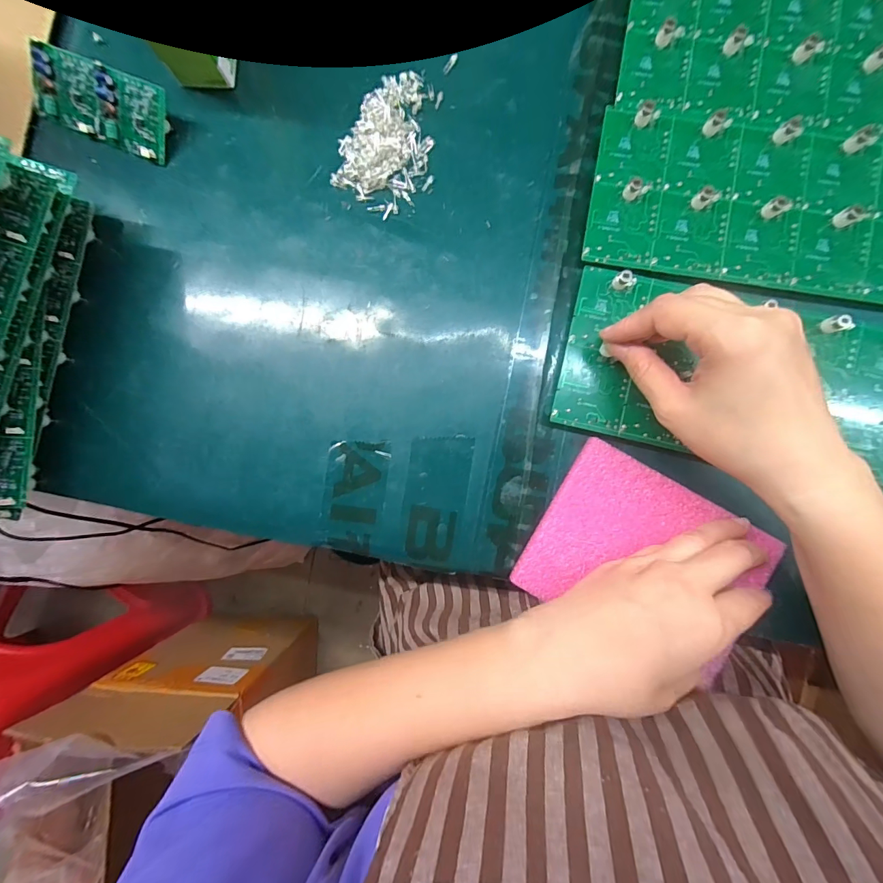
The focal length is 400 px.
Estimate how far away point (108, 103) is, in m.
0.281
